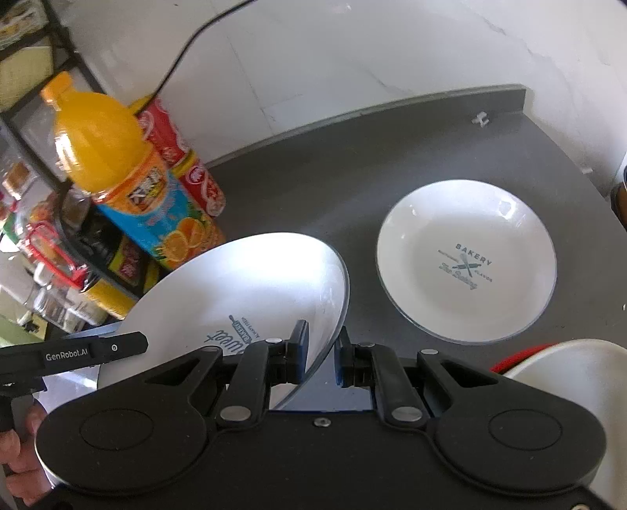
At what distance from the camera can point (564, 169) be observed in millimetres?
282

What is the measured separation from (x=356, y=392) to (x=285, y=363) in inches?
6.23

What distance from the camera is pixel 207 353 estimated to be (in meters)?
0.085

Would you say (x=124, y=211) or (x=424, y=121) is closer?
(x=124, y=211)

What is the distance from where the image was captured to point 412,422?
52mm

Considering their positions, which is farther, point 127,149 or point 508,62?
point 508,62

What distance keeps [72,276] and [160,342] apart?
0.175 meters

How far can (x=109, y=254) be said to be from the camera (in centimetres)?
25.2

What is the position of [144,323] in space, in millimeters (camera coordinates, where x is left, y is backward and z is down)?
(134, -185, 47)

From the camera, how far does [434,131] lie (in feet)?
1.226

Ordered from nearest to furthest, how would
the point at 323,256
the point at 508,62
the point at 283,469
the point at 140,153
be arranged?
1. the point at 283,469
2. the point at 323,256
3. the point at 140,153
4. the point at 508,62

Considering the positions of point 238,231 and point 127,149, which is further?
point 238,231

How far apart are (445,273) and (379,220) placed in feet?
0.318

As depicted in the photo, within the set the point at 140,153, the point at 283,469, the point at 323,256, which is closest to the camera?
the point at 283,469

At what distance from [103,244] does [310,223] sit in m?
0.240

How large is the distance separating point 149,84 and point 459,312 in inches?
17.05

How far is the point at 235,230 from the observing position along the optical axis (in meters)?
0.368

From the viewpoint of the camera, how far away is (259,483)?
0.122ft

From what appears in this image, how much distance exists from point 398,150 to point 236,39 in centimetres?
25.6

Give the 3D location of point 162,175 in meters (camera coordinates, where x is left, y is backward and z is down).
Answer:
(0.149, -0.234, -0.078)

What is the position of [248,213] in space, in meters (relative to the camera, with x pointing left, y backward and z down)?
(0.099, -0.378, -0.062)

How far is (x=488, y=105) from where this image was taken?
0.350 m

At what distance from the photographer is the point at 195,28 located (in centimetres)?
23.1
